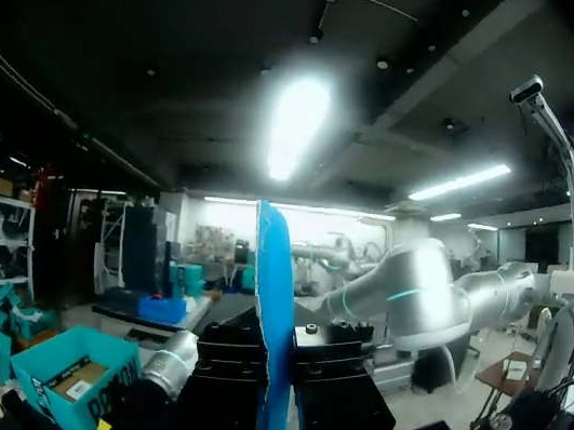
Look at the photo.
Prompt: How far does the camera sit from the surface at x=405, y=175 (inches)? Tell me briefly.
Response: The distance from the camera to the surface at x=405, y=175 is 184.7 in.

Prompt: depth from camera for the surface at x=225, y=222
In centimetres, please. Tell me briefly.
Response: From the lens, the surface at x=225, y=222 is about 574.4 cm away.

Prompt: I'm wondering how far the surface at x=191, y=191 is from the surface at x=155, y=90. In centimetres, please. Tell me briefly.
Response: Between the surface at x=155, y=90 and the surface at x=191, y=191, the distance is 343.3 cm.

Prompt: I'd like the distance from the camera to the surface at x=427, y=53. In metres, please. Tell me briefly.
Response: In this image, the depth of the surface at x=427, y=53 is roughly 1.414 m.

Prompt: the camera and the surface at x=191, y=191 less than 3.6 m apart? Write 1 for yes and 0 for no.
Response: 0

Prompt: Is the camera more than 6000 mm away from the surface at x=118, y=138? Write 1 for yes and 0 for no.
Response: 0

